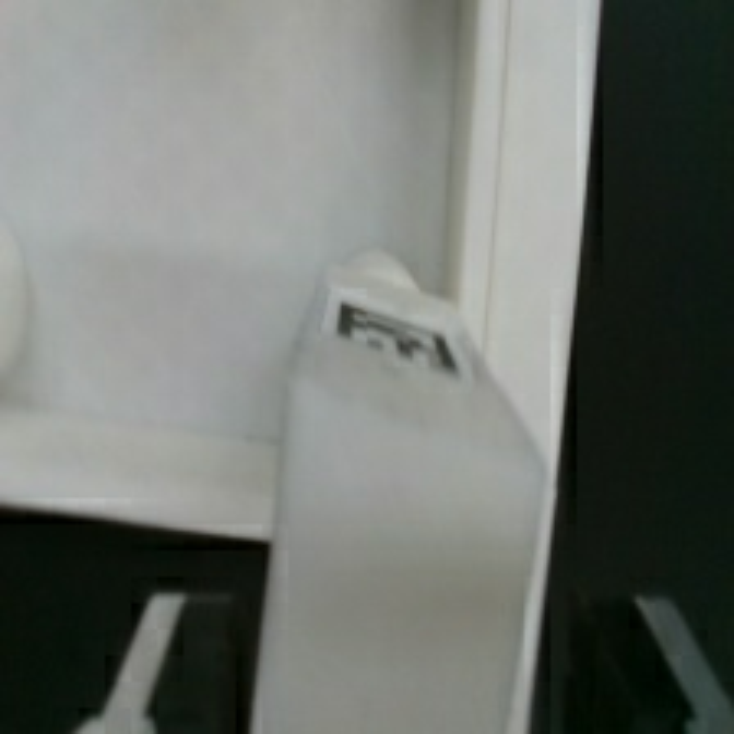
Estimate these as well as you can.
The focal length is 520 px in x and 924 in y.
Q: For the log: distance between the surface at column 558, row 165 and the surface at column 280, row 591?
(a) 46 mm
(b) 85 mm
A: (b) 85 mm
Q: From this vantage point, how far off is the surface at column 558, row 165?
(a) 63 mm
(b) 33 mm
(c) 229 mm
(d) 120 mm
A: (d) 120 mm
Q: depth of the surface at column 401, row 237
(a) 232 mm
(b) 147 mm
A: (b) 147 mm
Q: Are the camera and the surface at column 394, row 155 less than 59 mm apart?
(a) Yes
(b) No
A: (b) No
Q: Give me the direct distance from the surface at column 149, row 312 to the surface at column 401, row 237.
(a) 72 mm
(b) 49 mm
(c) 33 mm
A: (a) 72 mm
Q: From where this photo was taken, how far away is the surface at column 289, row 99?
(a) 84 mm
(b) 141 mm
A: (b) 141 mm
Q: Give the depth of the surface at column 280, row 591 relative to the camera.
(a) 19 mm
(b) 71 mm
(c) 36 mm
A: (b) 71 mm
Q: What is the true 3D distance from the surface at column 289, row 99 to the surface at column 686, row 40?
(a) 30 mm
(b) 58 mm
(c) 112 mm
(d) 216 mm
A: (c) 112 mm
